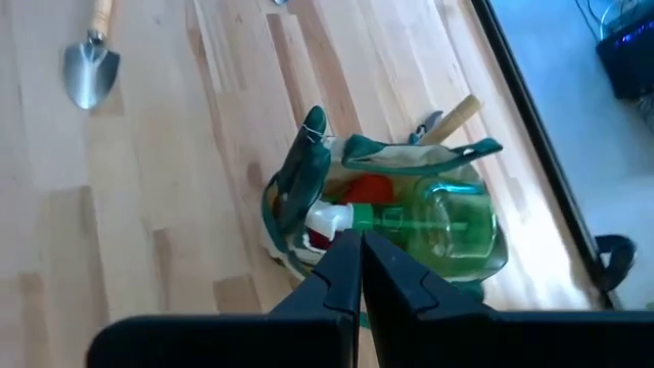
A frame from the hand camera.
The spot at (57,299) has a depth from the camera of 281 mm.
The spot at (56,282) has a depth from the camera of 284 mm.
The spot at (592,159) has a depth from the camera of 2082 mm.
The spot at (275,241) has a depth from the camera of 263 mm.
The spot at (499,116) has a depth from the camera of 552 mm.
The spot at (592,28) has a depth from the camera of 2538 mm.
